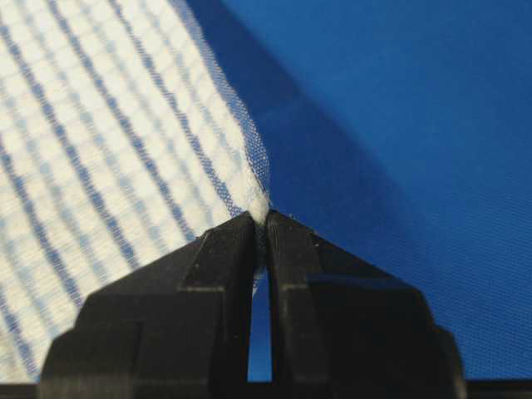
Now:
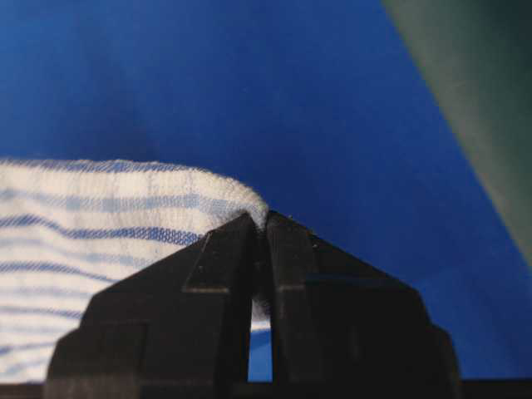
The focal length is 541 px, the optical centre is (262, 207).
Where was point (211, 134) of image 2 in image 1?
out of view
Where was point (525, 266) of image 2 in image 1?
out of view
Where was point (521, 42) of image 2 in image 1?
out of view
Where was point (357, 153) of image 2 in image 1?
out of view
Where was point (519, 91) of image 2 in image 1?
out of view
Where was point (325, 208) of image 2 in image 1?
out of view
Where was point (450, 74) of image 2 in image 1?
out of view
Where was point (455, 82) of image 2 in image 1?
out of view
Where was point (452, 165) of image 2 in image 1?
out of view
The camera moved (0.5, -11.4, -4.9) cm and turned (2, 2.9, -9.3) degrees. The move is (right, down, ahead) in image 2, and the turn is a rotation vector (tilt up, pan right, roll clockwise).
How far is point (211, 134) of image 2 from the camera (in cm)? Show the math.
In image 1: out of view, so can't triangulate
Depth by eye ~ 33.8 cm
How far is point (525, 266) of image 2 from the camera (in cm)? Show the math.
In image 1: out of view, so can't triangulate
Depth by eye ~ 31.3 cm
